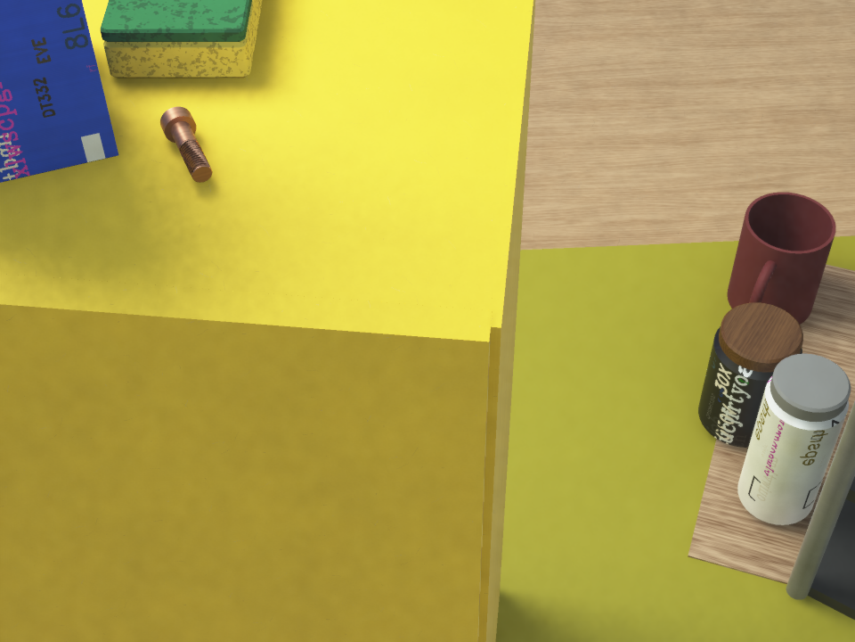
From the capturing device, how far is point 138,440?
0.494 metres

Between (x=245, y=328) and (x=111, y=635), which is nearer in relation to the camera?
(x=245, y=328)

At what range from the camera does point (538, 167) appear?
95.04 inches

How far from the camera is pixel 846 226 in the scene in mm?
2299

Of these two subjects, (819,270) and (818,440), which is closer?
(818,440)

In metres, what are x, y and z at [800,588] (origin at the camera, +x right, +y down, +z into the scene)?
(0.286, 0.204, 1.001)

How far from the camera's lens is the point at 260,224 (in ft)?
1.543

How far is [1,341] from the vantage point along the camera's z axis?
459mm

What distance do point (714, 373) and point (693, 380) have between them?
0.311 feet

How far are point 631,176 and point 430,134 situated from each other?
193.8 centimetres

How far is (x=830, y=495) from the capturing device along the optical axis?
912mm

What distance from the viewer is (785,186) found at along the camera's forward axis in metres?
2.372

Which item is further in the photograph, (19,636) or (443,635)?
(19,636)

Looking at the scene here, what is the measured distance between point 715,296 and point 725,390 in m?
0.187

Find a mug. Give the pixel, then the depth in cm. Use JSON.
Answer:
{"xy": [777, 267], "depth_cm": 114.5}

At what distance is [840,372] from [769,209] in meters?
0.261

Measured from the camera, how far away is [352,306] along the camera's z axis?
0.442 meters

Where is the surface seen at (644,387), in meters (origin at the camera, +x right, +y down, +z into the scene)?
(0.193, 0.059, 1.160)
